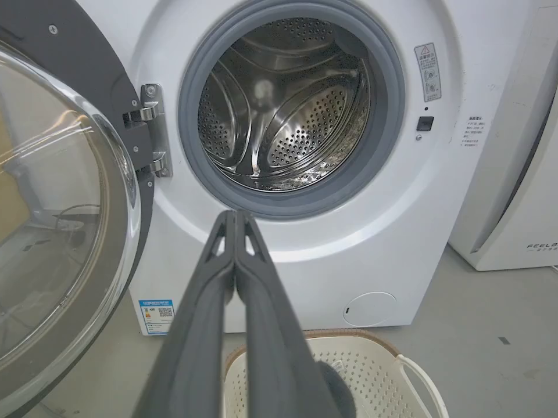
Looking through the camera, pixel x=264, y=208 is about 499 millimetres away.
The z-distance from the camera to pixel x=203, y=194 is 468 millimetres.
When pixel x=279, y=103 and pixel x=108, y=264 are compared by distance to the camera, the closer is pixel x=108, y=264.
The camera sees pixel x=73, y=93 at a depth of 229 millimetres.
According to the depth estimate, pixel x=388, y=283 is 601 millimetres from the camera.
